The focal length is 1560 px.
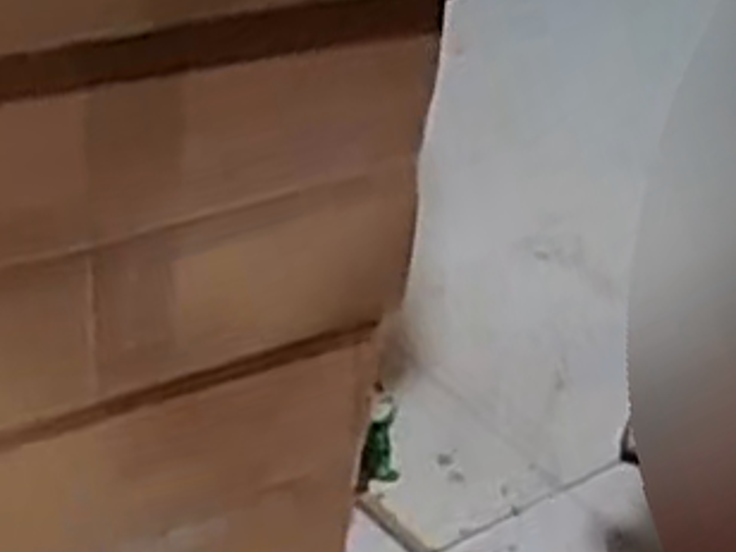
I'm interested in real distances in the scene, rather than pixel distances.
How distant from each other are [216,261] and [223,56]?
4.24 inches

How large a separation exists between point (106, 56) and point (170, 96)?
0.150 feet

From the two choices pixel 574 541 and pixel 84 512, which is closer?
pixel 84 512

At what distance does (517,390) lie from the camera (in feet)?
3.690

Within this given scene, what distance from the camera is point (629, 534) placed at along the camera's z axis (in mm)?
1001

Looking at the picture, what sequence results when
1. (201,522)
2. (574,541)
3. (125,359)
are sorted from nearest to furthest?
(125,359) → (201,522) → (574,541)

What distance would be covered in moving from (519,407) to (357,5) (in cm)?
46.6

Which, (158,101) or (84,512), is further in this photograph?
(84,512)

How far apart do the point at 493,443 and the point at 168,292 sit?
40.8 centimetres

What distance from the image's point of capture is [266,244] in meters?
0.742

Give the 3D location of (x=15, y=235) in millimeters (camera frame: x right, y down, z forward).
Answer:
(-146, -17, 637)

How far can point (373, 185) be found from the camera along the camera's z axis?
768mm

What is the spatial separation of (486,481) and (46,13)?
1.650 ft

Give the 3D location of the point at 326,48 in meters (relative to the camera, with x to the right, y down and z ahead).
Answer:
(-0.019, -0.103, 0.709)

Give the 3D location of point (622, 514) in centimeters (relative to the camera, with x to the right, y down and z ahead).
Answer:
(16.5, 15.5, 102.7)

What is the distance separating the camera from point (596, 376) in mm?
1157

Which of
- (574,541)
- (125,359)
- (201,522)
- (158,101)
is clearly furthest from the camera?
(574,541)

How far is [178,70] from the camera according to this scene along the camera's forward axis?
656mm

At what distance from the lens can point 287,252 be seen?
75.6 cm

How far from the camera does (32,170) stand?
61.9cm

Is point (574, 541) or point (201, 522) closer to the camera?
point (201, 522)

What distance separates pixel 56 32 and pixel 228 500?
11.52 inches

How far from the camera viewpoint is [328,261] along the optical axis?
77.9 cm
